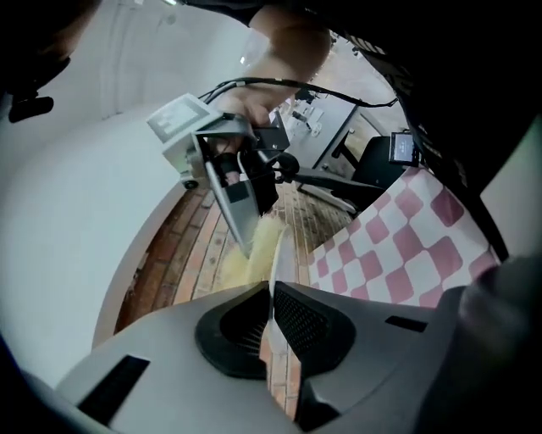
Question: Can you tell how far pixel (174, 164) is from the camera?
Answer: Roughly 10.7 centimetres.

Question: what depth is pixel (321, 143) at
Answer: Roughly 85.0 centimetres.

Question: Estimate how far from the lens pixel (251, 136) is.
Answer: Roughly 11.1 centimetres.

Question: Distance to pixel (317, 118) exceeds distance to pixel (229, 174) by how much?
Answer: Roughly 91.9 centimetres.

